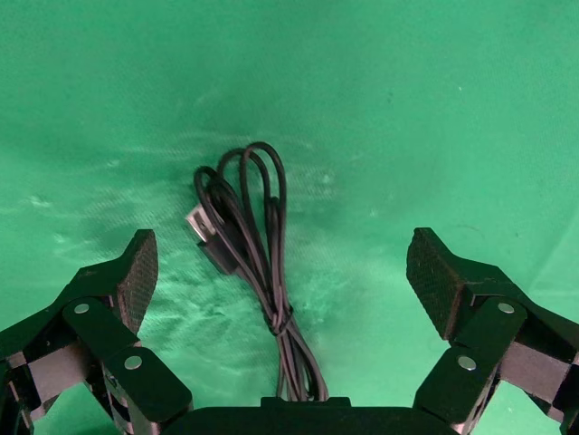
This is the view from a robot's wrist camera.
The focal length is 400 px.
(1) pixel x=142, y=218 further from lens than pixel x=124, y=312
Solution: Yep
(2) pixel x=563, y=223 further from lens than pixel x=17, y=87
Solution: Yep
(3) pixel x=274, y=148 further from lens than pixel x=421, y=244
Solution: Yep
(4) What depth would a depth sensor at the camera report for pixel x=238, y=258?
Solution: 170 millimeters
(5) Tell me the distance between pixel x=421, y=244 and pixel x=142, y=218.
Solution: 109 millimeters
